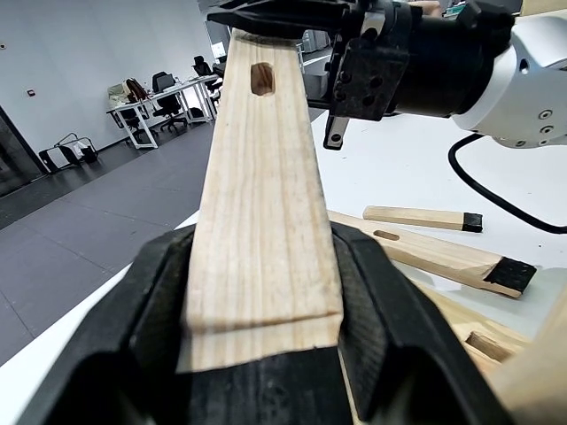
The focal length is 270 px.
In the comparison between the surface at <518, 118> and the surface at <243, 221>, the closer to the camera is the surface at <243, 221>.
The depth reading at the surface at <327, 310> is 6.6 cm.
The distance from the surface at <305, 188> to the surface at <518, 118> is 14.5 cm.
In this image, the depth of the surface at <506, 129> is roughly 15.4 cm.
